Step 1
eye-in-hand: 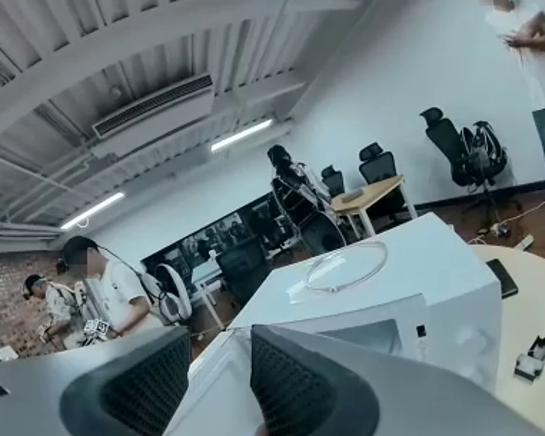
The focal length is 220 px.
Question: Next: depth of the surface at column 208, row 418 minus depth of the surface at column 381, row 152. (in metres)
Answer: About -2.50 metres.

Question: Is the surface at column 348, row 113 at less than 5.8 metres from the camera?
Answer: Yes.

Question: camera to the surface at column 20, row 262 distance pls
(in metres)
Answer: About 1.87 metres.

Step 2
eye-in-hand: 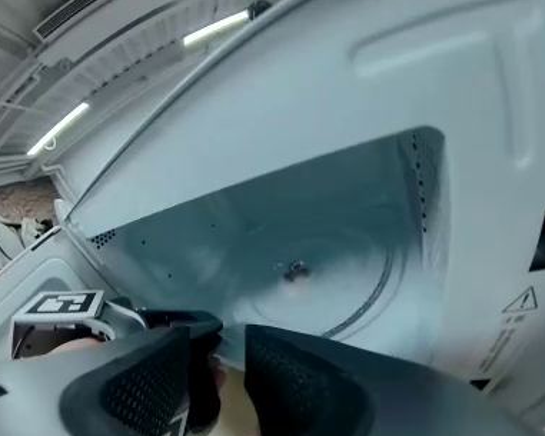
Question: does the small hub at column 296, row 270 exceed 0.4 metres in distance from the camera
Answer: No.

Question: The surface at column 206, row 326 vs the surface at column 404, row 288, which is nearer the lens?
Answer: The surface at column 206, row 326.

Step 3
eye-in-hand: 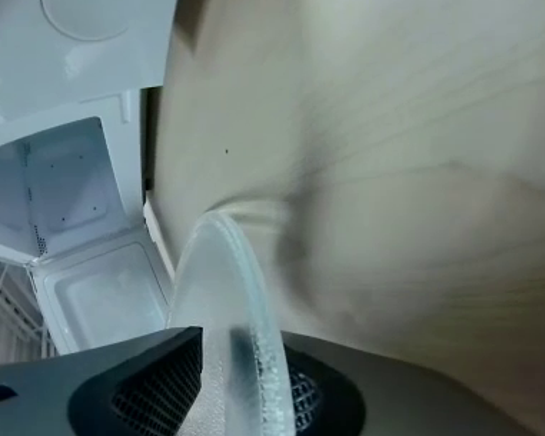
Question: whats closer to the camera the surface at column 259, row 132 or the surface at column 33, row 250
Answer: The surface at column 259, row 132.

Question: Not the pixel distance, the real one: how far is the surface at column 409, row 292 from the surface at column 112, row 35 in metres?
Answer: About 0.13 metres.

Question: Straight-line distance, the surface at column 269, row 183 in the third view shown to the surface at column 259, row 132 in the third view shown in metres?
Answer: About 0.02 metres.

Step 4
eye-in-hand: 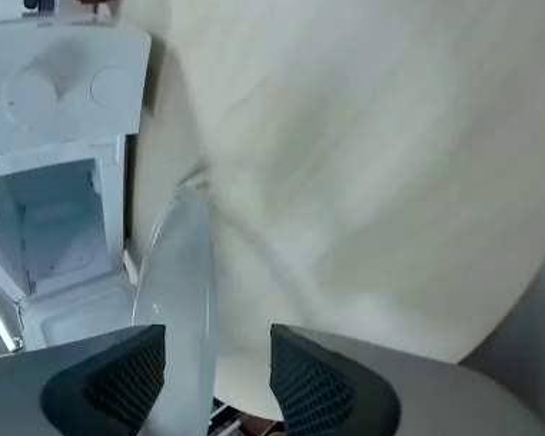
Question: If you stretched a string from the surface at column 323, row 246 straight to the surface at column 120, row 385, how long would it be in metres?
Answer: About 0.11 metres.

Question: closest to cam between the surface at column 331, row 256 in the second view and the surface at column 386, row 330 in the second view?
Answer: The surface at column 386, row 330 in the second view.

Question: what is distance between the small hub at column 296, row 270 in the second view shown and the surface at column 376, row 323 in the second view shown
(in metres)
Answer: About 0.13 metres.

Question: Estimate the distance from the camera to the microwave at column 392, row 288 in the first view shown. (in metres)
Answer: About 0.30 metres.

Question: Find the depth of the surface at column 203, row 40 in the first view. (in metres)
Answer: About 1.81 metres.

